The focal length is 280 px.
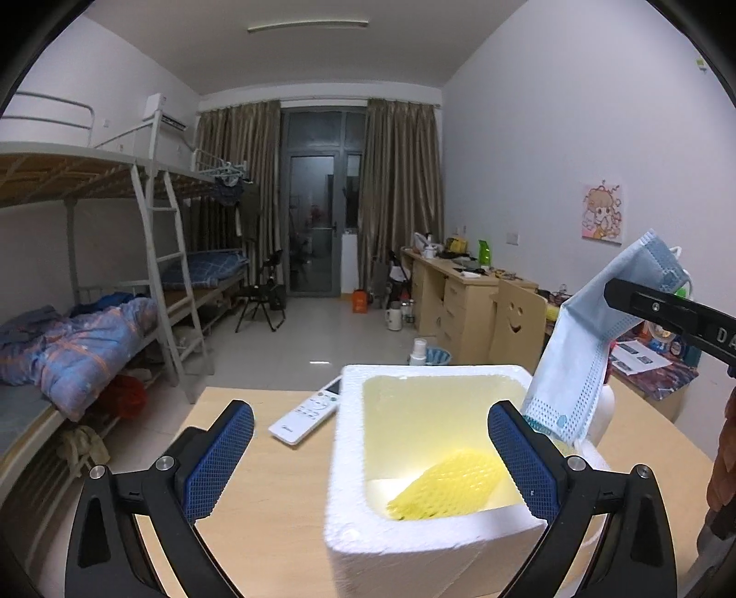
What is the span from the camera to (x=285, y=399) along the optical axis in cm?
44.4

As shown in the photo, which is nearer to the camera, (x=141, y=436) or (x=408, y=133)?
(x=141, y=436)

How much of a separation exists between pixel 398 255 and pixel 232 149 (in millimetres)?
2545

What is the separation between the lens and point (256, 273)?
10.751 ft

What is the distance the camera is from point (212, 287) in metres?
2.41

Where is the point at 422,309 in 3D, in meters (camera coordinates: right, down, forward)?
(0.466, -0.095, 2.493)

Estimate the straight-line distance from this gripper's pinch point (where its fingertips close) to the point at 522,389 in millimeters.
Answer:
161

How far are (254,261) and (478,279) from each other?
2.72 m

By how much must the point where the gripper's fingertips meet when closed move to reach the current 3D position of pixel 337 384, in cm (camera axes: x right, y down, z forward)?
(-5.4, 7.3, 33.6)

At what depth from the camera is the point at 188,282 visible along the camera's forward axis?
155.6 cm

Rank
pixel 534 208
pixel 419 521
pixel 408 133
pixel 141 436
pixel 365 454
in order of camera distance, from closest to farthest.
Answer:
pixel 419 521 < pixel 365 454 < pixel 141 436 < pixel 534 208 < pixel 408 133

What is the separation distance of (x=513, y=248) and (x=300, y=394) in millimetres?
1961

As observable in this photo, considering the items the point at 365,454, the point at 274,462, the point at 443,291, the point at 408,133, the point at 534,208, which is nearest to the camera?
the point at 365,454

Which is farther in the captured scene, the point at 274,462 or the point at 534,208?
the point at 534,208

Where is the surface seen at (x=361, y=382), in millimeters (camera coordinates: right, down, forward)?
(-6, 49, 220)

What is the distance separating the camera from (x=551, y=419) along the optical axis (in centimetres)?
12.4

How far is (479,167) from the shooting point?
7.405 ft

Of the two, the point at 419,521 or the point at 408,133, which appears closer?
the point at 419,521

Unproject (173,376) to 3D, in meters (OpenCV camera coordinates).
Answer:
(-1.309, 0.379, 1.532)

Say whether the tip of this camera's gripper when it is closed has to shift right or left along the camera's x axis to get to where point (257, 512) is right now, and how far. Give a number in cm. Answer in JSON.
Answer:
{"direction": "left", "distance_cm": 11.9}

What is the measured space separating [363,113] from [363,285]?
90.86 inches

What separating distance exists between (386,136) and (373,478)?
361.3 centimetres

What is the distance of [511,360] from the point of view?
1027mm

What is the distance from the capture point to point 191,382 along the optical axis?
1615mm

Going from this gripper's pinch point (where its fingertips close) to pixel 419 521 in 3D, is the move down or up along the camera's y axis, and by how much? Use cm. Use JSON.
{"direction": "down", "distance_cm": 5.6}

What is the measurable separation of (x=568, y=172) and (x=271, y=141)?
3165 mm

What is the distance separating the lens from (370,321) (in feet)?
9.58
